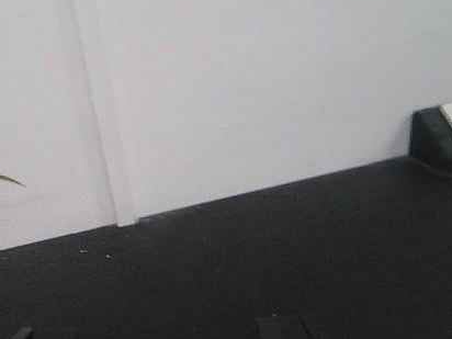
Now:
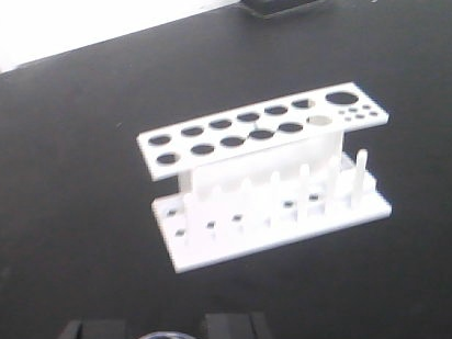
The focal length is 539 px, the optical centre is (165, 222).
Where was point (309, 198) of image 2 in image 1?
out of view
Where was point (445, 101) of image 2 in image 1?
out of view
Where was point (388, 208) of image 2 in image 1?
out of view
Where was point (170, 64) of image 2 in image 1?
[332, 230]
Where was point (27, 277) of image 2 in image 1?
out of view
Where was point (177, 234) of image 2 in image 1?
out of view
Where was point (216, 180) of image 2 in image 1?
out of view
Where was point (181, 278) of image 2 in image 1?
out of view
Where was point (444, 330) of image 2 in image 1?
out of view
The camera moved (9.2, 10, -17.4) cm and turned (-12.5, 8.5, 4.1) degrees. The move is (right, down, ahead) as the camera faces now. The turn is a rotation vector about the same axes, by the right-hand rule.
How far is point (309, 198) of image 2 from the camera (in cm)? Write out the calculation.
In image 1: out of view, so can't triangulate
Estimated depth ≈ 54.6 cm
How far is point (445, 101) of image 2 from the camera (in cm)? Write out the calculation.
In image 1: out of view, so can't triangulate
Estimated depth ≈ 67.0 cm
